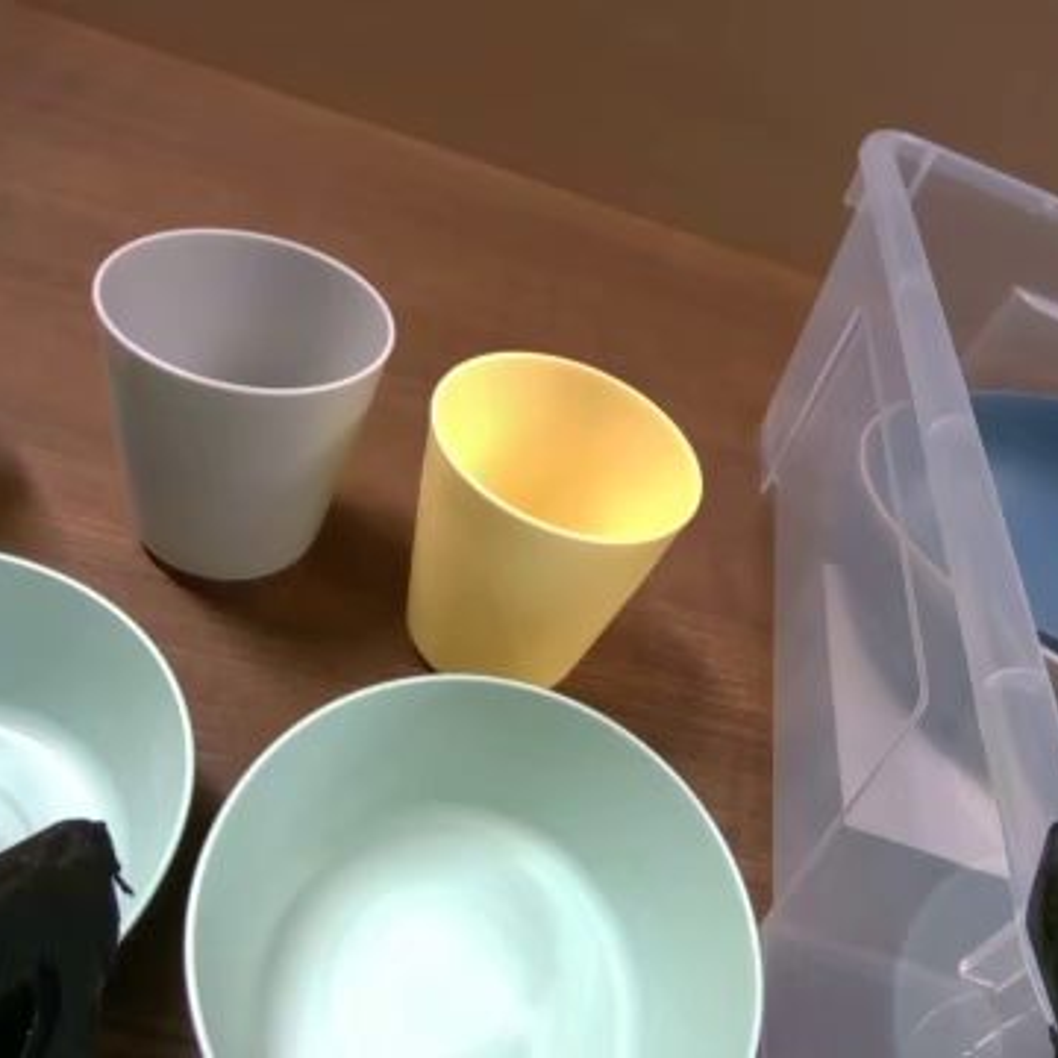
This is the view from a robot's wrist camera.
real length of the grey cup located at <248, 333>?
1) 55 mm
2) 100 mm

2)

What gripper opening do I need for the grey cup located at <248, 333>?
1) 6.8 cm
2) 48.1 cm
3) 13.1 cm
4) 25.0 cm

1)

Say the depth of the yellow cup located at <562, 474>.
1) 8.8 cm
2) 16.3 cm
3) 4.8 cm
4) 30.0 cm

4)

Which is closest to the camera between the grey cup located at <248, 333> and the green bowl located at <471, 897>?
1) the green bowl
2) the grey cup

1)

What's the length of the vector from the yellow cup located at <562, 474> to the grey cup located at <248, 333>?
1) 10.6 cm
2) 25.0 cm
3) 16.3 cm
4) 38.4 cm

1)

